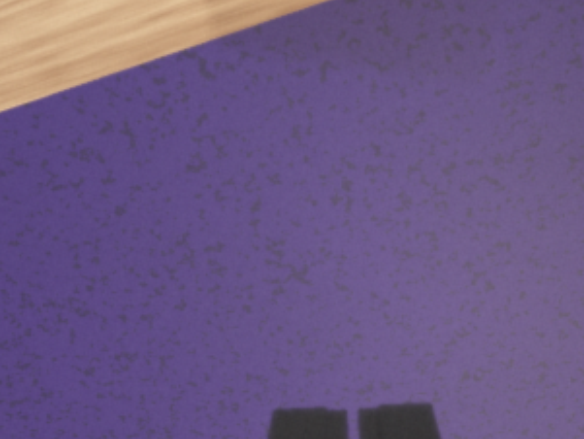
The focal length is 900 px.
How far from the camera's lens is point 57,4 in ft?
0.791

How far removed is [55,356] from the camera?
310 millimetres

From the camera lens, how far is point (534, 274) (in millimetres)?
288

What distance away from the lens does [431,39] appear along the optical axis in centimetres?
24.4

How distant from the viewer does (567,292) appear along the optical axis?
0.957 feet
